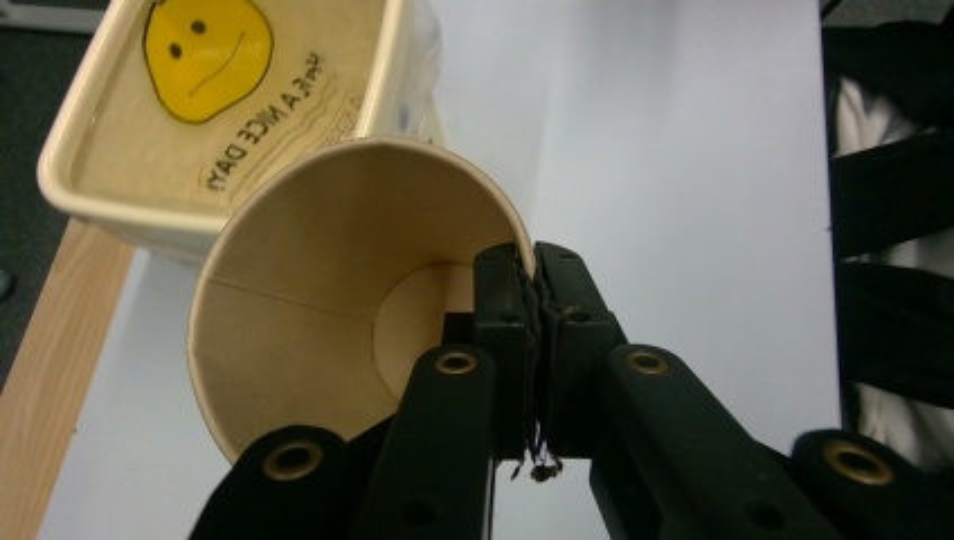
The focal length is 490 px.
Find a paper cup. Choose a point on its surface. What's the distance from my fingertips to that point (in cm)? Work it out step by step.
Where the fingertips would meet: pixel (518, 302), depth: about 11.4 cm
Paper cup: pixel (336, 275), depth: about 15.8 cm
Forward = object depth - fingertip depth = 15.8 - 11.4 = 4.4 cm
Right of the fingertips: about -5.5 cm
Down from the fingertips: about -0.6 cm
Total distance = sqrt(forward^2 + right^2 + down^2) = sqrt(4.4^2 + (-5.5)^2 + (-0.6)^2) = 7.1 cm
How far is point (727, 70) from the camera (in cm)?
35.8
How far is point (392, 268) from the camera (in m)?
0.17
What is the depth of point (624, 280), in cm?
32.5
